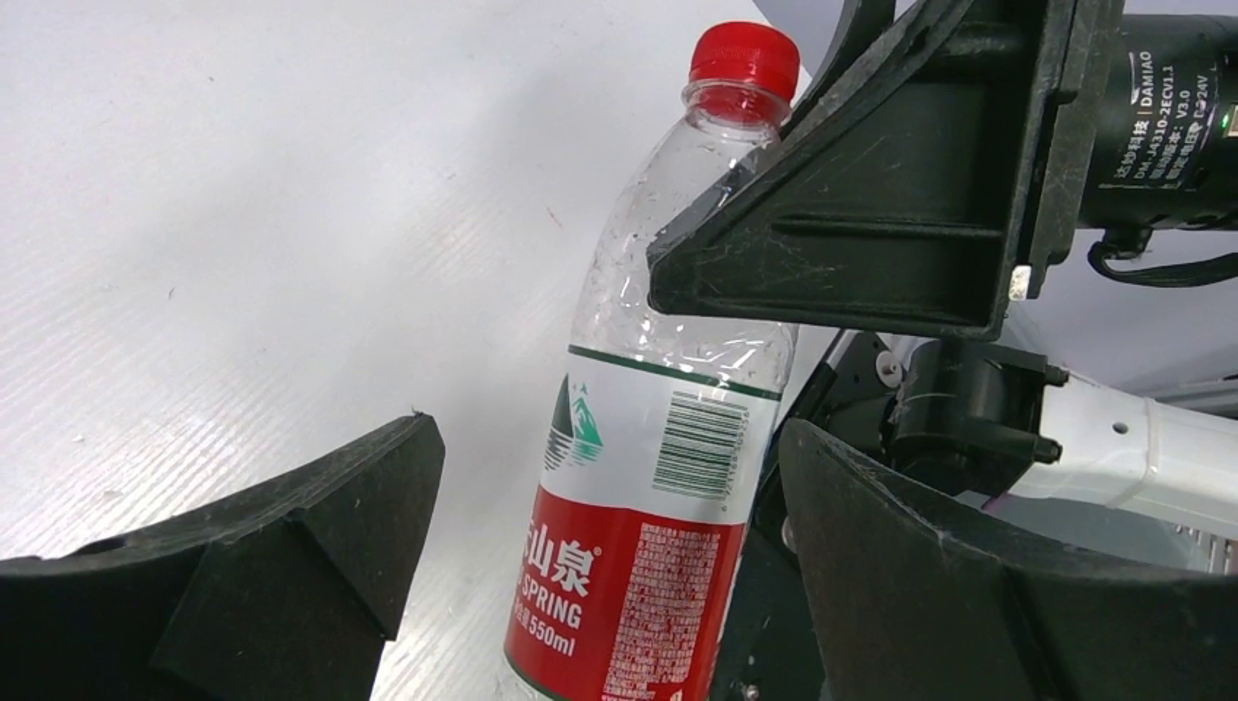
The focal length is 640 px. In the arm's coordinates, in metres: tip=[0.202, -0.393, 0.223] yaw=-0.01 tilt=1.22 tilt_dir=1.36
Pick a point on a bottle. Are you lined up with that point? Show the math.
Bottle: at (663, 416)
Going straight down, the gripper lands at: (594, 432)
Offset right in the image ≈ 0.014 m
Offset up in the image ≈ 0.003 m
Image right, in the arm's axes = (cos(yaw), sin(yaw)) = (cos(-0.01), sin(-0.01)) = (1.000, -0.010)
Image up, in the arm's axes = (-sin(yaw), cos(yaw)) = (0.010, 1.000)
Move = offset right × image right + offset up × image up = 0.014 × (1.000, -0.010) + 0.003 × (0.010, 1.000) = (0.014, 0.003) m
Target = tip + move = (0.202, -0.393) + (0.014, 0.003) = (0.216, -0.390) m
Length of the move = √(0.014² + 0.003²) = 0.014 m
Lined up (within 0.02 m)? 0.014 < 0.02, so yes
